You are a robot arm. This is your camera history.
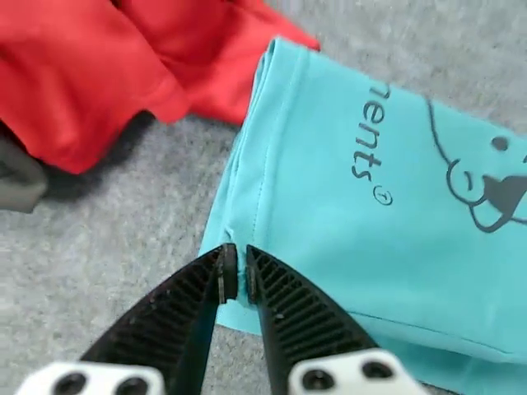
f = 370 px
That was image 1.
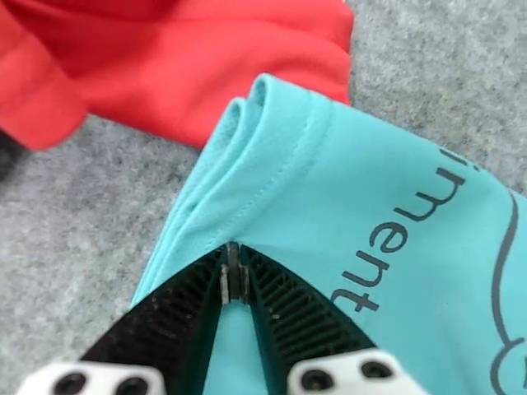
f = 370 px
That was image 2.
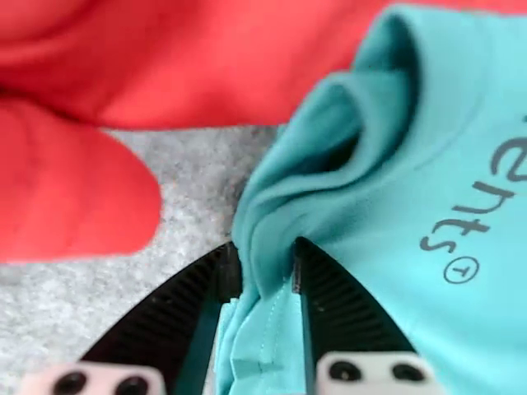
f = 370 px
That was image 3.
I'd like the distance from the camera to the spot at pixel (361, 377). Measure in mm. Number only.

75

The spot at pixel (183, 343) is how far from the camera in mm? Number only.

86

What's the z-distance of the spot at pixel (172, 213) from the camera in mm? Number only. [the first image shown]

213

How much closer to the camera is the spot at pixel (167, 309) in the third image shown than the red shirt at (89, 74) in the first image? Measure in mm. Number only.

64

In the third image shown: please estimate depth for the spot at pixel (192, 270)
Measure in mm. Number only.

110

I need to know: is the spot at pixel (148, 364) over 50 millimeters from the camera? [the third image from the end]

Yes.

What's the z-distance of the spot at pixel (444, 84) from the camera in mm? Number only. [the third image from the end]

218

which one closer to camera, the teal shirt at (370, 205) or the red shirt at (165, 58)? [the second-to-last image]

red shirt

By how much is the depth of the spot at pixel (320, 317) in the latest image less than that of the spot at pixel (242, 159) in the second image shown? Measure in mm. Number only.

22

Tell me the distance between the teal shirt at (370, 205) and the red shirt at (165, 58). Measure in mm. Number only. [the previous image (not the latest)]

79

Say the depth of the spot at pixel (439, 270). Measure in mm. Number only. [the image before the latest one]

129

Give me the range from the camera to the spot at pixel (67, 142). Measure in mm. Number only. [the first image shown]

173

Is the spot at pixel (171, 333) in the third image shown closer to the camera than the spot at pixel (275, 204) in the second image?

Yes.

